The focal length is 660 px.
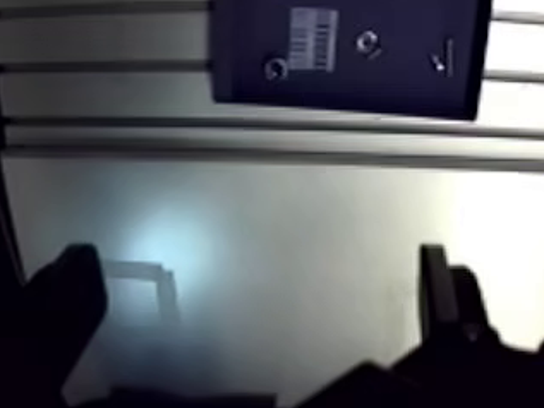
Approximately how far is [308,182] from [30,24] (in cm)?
28.4

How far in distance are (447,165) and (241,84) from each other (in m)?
0.184

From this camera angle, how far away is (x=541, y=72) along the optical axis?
1.642 feet

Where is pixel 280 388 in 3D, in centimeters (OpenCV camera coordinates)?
(0.6, 19.0, 66.3)

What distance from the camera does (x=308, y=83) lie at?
52.3cm

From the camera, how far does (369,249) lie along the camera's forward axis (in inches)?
22.86

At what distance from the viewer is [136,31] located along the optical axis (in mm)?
530

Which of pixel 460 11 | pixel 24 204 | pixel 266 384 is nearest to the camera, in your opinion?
pixel 460 11

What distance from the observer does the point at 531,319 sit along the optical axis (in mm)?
591

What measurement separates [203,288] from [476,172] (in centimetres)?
27.3

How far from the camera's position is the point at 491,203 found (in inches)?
21.49

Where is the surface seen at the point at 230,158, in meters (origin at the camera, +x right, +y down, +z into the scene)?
(-0.035, -0.038, 0.558)

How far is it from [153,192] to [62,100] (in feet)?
0.387

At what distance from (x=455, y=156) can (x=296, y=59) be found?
159 millimetres

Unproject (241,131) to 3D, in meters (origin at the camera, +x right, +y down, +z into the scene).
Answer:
(-0.026, -0.061, 0.557)

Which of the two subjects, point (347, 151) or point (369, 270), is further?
point (369, 270)

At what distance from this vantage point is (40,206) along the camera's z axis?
1.972 feet

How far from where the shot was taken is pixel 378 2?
1.602 ft

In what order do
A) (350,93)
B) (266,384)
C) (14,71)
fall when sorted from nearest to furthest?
(350,93) < (14,71) < (266,384)

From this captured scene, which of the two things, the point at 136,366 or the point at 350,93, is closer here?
the point at 350,93

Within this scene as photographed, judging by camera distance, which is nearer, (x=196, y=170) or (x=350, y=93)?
(x=350, y=93)

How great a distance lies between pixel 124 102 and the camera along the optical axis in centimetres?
55.9

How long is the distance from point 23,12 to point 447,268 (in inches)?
19.95
